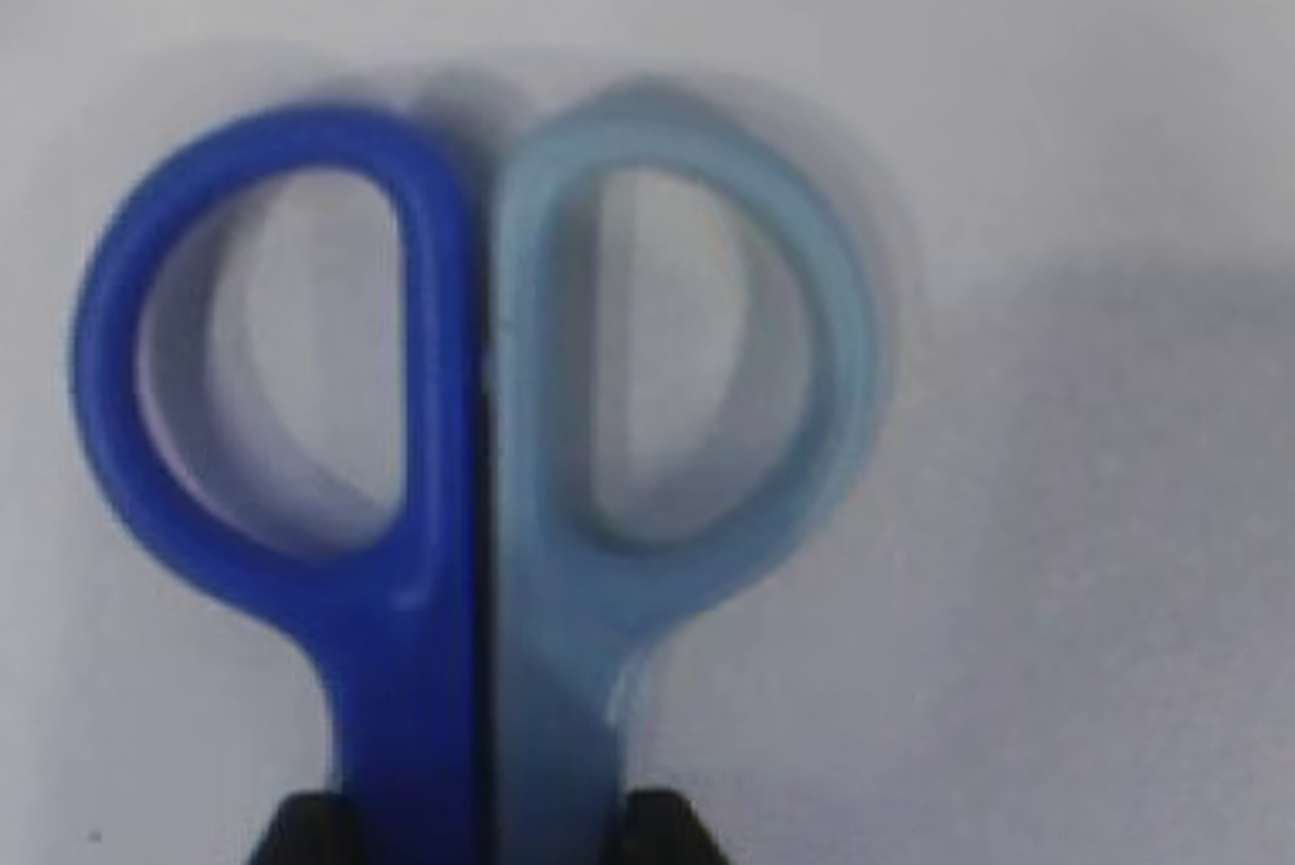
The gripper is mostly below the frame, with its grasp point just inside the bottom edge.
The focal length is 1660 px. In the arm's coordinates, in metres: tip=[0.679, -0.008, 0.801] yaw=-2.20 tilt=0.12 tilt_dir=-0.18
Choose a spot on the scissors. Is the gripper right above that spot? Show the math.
Scissors: at (483, 493)
Where the gripper would land: (472, 841)
Offset right in the image ≈ 0.001 m
Offset up in the image ≈ 0.027 m
Image right, in the arm's axes = (cos(yaw), sin(yaw)) = (cos(-2.20), sin(-2.20)) = (-0.589, -0.808)
Image up, in the arm's axes = (-sin(yaw), cos(yaw)) = (0.808, -0.589)
Move = offset right · image right + offset up · image up = 0.001 · (-0.589, -0.808) + 0.027 · (0.808, -0.589) = (0.021, -0.017) m
New position = tip + move = (0.679, -0.008) + (0.021, -0.017) = (0.700, -0.025) m
Distance to move = √(0.021² + (-0.017)²) = 0.027 m
Lined up (within 0.02 m)? 0.027 ≥ 0.02, so no
